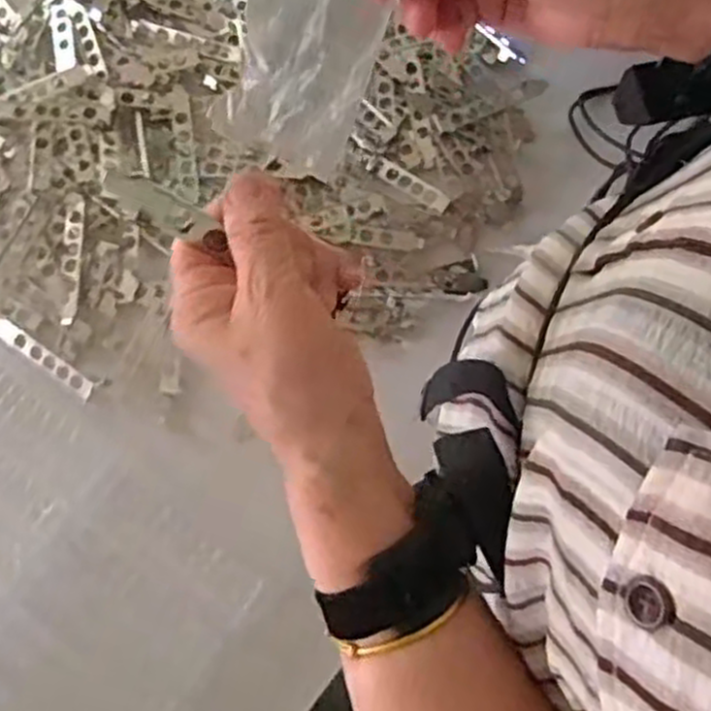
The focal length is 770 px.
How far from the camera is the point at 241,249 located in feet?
1.127

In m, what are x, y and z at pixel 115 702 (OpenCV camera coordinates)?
(-0.178, 0.257, 0.656)

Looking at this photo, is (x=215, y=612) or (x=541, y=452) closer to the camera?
(x=541, y=452)

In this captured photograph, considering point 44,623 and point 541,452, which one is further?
point 44,623

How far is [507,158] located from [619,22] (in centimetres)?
39.3

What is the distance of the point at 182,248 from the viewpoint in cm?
36.4

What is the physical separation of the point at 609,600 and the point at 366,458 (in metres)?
0.144

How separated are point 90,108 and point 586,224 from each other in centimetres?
51.6

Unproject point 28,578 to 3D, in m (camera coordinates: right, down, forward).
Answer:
(-0.260, 0.173, 0.690)

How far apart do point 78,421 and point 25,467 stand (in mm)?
53

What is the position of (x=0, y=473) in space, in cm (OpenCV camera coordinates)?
(-30.7, 9.6, 73.6)

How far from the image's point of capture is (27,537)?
707mm

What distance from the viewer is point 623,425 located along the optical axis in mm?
220

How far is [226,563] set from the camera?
68.8cm

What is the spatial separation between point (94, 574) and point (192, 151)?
14.98 inches

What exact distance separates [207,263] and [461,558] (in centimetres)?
17.9

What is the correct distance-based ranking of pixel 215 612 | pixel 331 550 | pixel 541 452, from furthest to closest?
pixel 215 612, pixel 331 550, pixel 541 452

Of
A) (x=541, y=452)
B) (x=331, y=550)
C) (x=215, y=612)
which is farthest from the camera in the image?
(x=215, y=612)

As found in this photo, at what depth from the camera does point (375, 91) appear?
727 mm

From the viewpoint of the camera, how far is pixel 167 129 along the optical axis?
743mm

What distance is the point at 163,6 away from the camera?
748mm

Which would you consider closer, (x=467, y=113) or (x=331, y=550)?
(x=331, y=550)

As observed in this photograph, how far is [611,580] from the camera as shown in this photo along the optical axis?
0.220m
